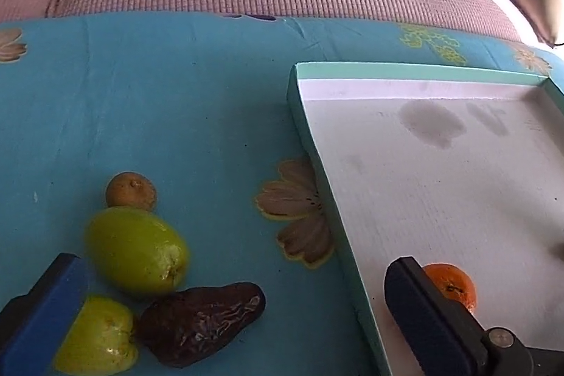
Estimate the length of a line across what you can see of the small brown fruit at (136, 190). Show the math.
Physical size ≈ 2.6 cm
Edge pixels: (106, 187), (156, 193)
Size in the image = √((156 − 106)² + (193 − 187)²) = 50 px
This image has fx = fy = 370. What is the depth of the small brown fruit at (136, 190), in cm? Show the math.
Distance from the camera = focal length × physical size ÷ size in the image = 370 × 2.6 ÷ 50 = 19.2 cm
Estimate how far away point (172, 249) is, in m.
0.15
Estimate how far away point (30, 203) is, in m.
0.19
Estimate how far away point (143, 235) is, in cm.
15.3
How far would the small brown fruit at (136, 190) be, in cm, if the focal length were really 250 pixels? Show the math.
Distance from the camera = focal length × physical size ÷ size in the image = 250 × 2.6 ÷ 50 = 13.0 cm
